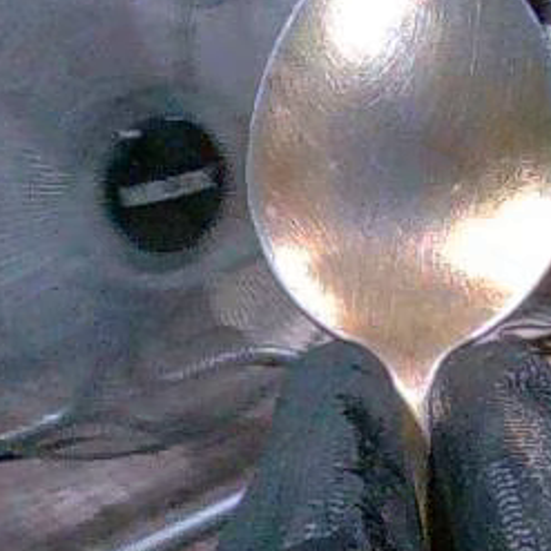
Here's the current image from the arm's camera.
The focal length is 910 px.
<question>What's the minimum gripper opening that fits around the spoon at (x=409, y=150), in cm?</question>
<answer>4.6 cm</answer>
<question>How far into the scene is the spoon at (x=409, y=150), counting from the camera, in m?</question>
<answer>0.116 m</answer>
